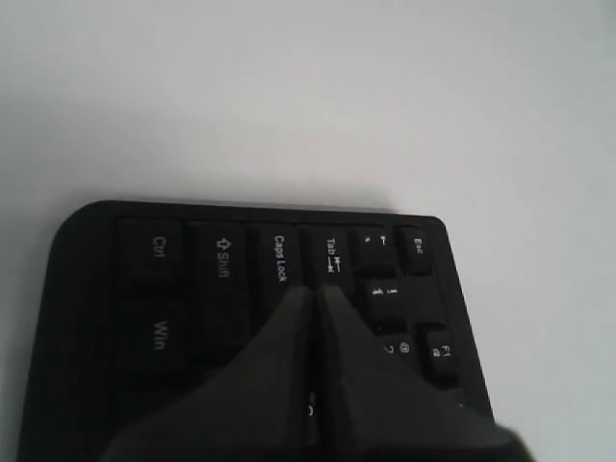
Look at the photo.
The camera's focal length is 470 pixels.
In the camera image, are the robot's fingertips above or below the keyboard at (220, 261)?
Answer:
below
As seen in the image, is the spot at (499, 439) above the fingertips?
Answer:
no
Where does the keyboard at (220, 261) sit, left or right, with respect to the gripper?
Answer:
left
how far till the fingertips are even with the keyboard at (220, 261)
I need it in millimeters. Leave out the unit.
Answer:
28
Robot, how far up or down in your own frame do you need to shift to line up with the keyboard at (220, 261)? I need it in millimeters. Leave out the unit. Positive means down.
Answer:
-10
